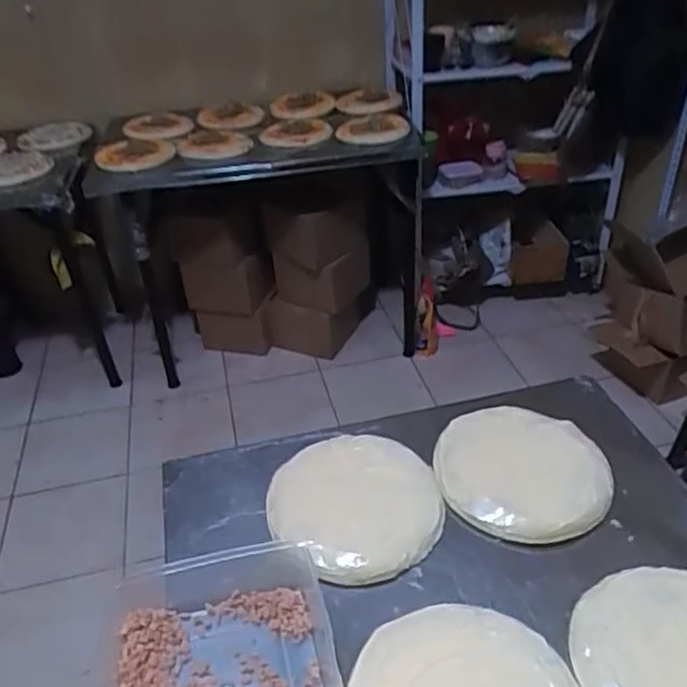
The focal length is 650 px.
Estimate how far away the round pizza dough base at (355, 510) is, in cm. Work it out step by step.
Edges: (265, 510), (445, 510)
Real size ≈ 20.4 cm
Size in the image = 445 - 265 = 180 px
Depth = focal length × real size / size in the image = 650 × 20.4 / 180 = 73.7 cm
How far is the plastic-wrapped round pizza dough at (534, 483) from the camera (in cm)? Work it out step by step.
Edges: (434, 474), (612, 474)
Real size ≈ 21.1 cm
Size in the image = 612 - 434 = 178 px
Depth = focal length × real size / size in the image = 650 × 21.1 / 178 = 77.1 cm
